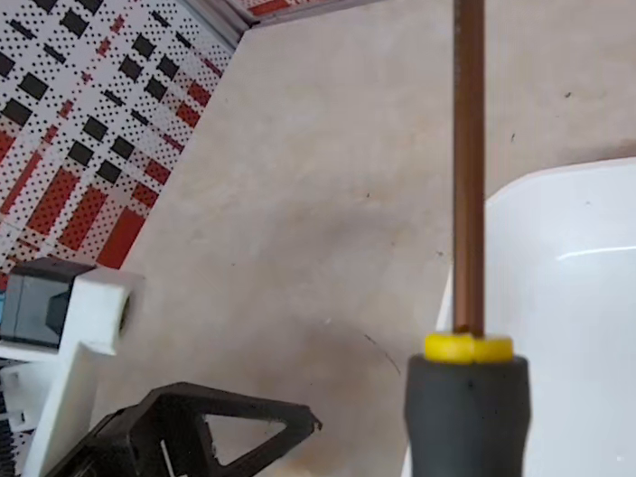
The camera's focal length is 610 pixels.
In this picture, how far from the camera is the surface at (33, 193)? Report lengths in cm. 74.3cm.
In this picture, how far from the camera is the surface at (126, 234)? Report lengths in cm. 80.9cm.
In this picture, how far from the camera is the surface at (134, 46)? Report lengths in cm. 79.5cm.
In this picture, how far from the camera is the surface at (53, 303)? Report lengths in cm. 28.2cm.
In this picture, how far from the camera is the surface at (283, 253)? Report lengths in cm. 56.4cm.
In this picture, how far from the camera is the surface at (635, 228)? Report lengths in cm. 29.8cm.
